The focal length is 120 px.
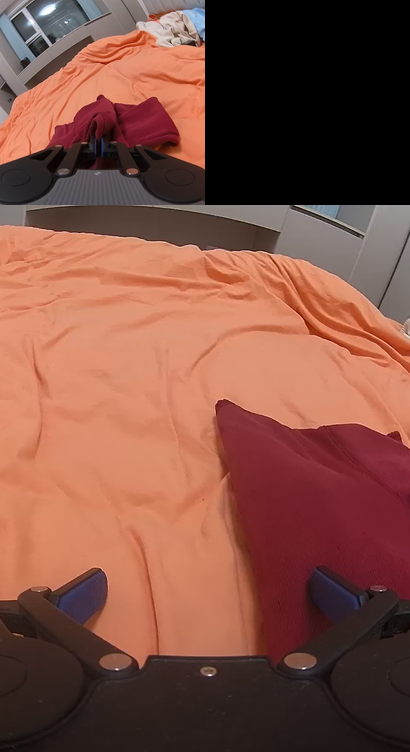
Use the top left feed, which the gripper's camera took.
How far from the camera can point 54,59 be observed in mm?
1715

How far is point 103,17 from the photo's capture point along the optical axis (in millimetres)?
1447

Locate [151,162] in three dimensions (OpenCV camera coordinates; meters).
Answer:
(0.031, 0.036, 0.061)

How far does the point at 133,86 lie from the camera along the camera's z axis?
375mm

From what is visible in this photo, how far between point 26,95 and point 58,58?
0.865 m

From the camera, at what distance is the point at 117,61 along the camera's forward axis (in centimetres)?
63.4

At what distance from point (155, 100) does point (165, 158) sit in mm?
190

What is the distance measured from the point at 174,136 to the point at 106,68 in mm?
582

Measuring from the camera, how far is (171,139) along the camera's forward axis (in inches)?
5.08

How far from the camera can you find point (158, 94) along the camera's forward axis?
11.46 inches

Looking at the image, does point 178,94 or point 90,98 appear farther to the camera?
point 90,98

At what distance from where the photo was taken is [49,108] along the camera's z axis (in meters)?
0.641

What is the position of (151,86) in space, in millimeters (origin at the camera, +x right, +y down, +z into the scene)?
(151, -52, 336)

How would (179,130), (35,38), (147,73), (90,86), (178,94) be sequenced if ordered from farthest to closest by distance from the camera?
(35,38) > (90,86) > (147,73) > (178,94) > (179,130)

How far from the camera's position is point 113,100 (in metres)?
0.378

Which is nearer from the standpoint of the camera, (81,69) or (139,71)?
(139,71)

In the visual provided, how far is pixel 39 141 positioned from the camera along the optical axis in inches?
17.28

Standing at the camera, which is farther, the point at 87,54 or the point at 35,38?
the point at 35,38

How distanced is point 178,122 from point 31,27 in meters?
2.832

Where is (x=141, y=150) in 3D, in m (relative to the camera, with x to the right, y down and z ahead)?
(0.030, 0.036, 0.079)

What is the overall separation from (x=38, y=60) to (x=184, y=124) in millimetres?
1952

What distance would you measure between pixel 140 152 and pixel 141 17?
2.132 m

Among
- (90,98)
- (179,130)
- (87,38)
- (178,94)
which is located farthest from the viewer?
(87,38)
